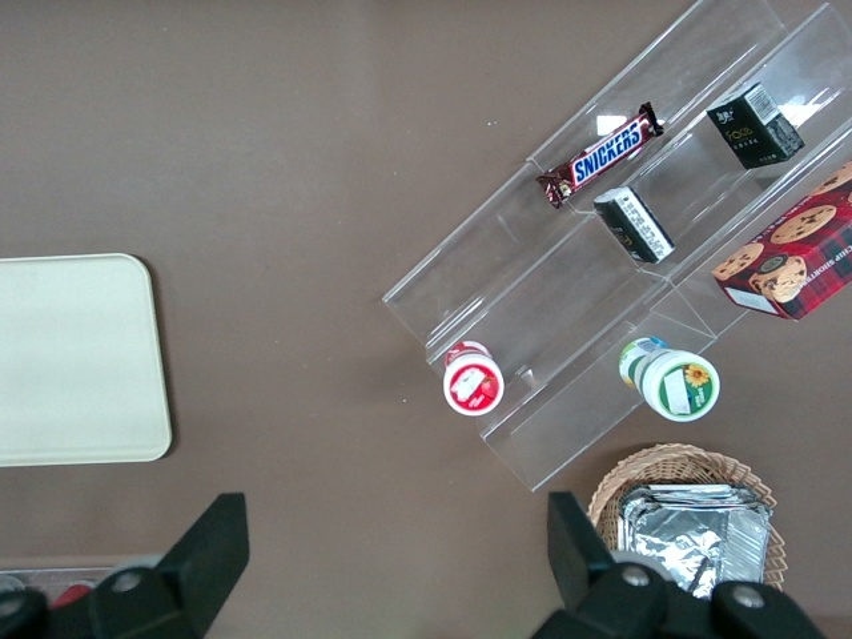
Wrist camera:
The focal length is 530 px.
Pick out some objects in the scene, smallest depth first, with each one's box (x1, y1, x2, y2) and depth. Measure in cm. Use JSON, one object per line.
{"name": "white green cup", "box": [619, 337, 720, 422], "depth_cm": 37.5}
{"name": "small black box", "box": [594, 188, 674, 264], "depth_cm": 43.2}
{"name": "white red cup", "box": [443, 341, 505, 417], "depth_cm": 44.6}
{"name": "chocolate bar", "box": [536, 103, 663, 209], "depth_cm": 51.8}
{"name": "clear plastic tray", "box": [385, 1, 852, 489], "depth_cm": 62.7}
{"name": "wicker basket", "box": [588, 445, 787, 590], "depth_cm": 64.0}

